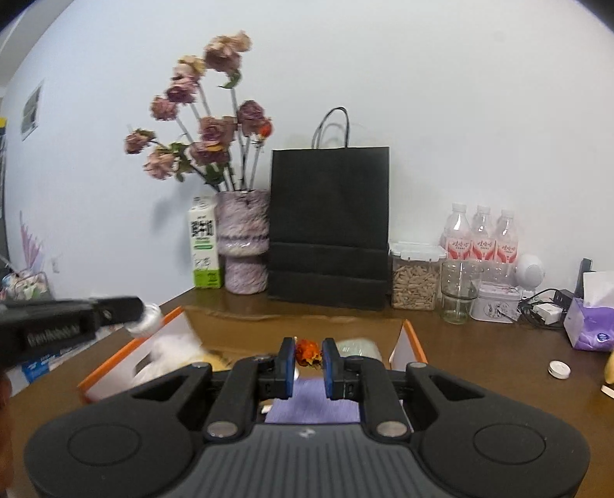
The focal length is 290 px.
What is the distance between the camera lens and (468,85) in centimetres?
53.0

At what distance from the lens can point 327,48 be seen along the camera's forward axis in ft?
1.995

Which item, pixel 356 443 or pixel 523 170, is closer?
pixel 356 443

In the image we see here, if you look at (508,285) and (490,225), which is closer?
(508,285)

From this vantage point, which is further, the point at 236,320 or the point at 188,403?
the point at 236,320

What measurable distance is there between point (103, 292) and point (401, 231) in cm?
119.9

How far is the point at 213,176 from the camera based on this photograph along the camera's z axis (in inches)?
24.78

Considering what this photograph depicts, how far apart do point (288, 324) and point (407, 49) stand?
67.8cm

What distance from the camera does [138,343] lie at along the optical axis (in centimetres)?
29.5

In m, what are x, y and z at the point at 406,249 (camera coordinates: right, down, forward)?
(0.205, -0.002, 0.570)

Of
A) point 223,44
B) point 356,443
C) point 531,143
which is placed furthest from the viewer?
point 531,143

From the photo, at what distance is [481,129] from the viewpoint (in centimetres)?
54.5

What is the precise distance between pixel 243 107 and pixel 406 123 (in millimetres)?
362

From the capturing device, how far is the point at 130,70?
0.787m

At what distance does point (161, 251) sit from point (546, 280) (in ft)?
3.756

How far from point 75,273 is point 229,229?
3.532 ft

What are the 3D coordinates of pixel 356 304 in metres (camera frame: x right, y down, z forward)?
(0.102, 0.115, 0.588)

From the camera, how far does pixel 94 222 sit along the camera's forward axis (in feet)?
3.179

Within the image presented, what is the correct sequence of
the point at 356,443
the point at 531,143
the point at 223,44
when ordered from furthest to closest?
the point at 531,143, the point at 223,44, the point at 356,443

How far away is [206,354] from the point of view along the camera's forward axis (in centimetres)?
30.0

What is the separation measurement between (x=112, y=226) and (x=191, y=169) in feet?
1.926

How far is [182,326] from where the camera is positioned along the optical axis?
0.393 m

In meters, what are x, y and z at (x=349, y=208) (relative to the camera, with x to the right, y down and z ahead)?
(0.084, -0.081, 0.565)
